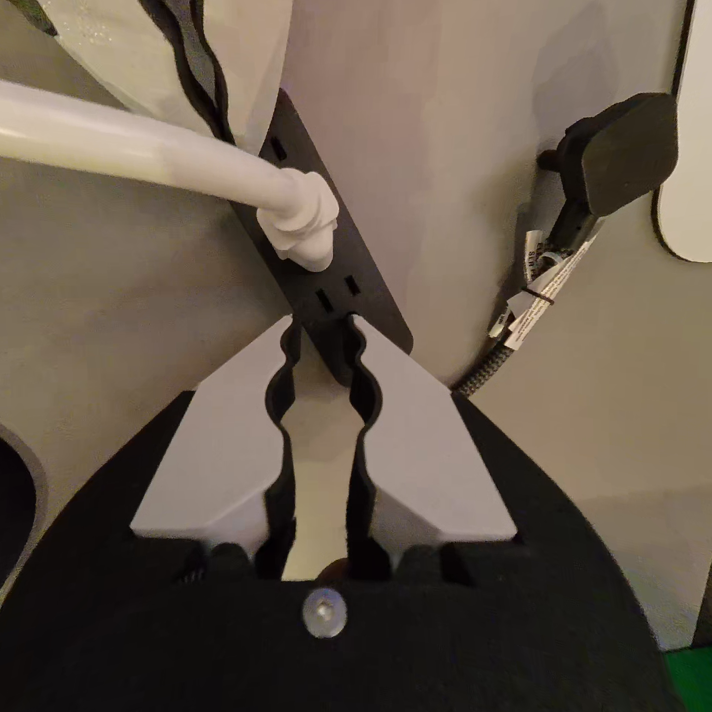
- Which has the larger depth value, point (493, 351) or the strip at (378, 306)? Answer in a sentence.
- In this photo, of point (493, 351) and the strip at (378, 306), the more distant one is point (493, 351).
- How far away from the viewer does point (236, 175) sit, in centimetres? Answer in a sentence.
- In this image, the depth of point (236, 175) is roughly 6.3 cm.
- distance camera point (321, 54)
(Unit: centimetres) Tell me briefly.
- From the lens, point (321, 54) is about 15.2 cm away.
